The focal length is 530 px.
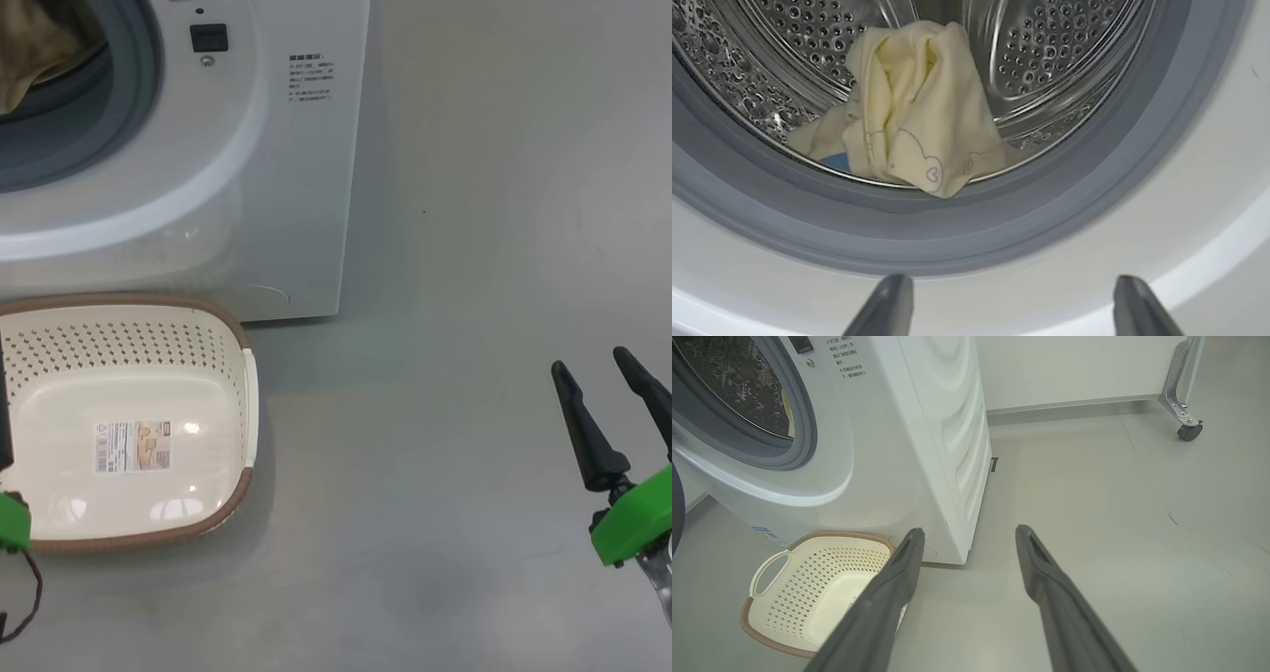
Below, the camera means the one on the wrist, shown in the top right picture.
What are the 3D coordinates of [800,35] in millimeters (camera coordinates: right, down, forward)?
(-189, -147, 621)

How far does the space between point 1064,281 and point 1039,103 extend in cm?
36.7

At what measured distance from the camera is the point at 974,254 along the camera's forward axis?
32.4cm

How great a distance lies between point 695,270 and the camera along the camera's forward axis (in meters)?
0.33

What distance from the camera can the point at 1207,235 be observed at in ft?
1.00

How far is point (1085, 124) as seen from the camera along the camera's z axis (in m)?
0.32

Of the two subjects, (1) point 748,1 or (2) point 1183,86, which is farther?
(1) point 748,1

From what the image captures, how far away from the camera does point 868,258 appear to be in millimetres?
327

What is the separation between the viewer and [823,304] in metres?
0.35

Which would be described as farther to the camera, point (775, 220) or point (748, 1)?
point (748, 1)

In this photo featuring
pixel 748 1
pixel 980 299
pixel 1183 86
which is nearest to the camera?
pixel 1183 86

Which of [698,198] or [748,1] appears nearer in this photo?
[698,198]

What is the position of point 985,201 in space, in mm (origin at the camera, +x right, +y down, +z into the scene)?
(11, 22, 336)

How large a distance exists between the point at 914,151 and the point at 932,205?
1.64 inches

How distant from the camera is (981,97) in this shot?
41.0 centimetres

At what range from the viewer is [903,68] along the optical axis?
40.6 cm

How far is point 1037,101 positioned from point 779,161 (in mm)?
380

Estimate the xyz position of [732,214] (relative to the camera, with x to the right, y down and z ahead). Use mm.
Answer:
(-134, 27, 308)

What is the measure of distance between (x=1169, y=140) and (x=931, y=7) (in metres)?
0.40

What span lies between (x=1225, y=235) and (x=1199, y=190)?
0.04 metres

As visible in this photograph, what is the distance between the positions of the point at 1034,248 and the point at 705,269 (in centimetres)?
20.2

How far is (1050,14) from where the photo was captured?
627mm

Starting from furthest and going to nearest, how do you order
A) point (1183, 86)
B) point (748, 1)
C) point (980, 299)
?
point (748, 1) > point (980, 299) > point (1183, 86)
